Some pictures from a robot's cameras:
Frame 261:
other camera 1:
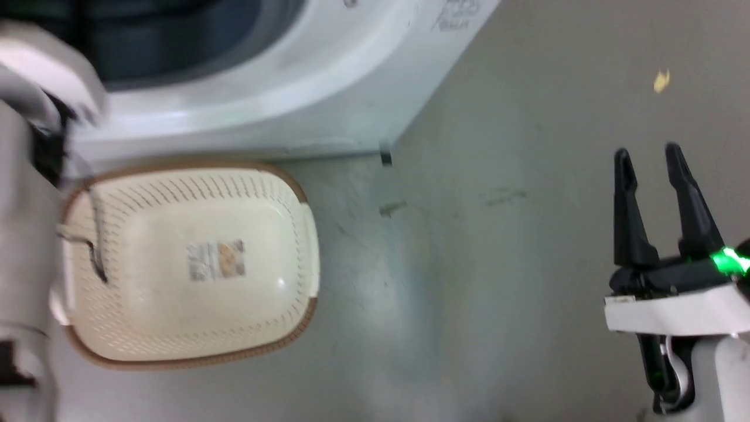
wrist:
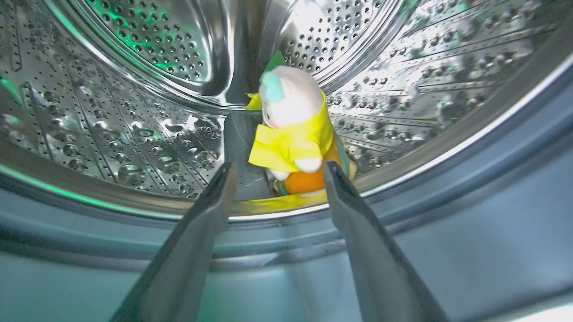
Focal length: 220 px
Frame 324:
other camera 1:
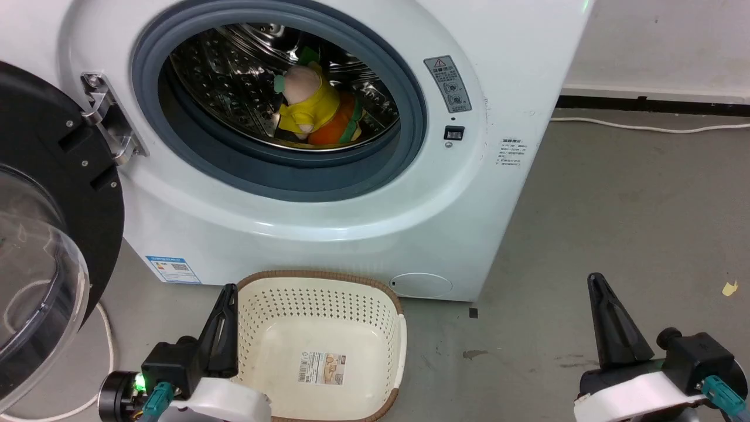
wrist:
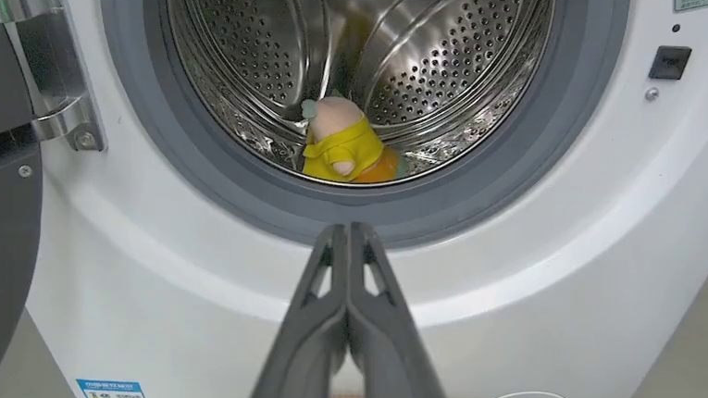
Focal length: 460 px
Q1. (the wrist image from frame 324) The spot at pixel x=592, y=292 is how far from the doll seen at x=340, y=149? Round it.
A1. Just about 29 cm.

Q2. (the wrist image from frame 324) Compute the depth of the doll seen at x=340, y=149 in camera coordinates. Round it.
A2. I'd say 51 cm.

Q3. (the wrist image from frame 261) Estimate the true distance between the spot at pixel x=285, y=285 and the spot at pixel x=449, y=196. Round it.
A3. 11 cm or so.

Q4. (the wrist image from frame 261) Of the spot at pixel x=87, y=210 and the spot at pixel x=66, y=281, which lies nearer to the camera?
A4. Should be the spot at pixel x=66, y=281.

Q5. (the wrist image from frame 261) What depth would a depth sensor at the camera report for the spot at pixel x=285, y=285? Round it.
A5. I'd say 12 cm.

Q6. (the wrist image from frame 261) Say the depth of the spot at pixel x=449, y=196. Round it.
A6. Its depth is about 13 cm.

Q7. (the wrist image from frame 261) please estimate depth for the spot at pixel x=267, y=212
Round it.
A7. It's about 15 cm away.

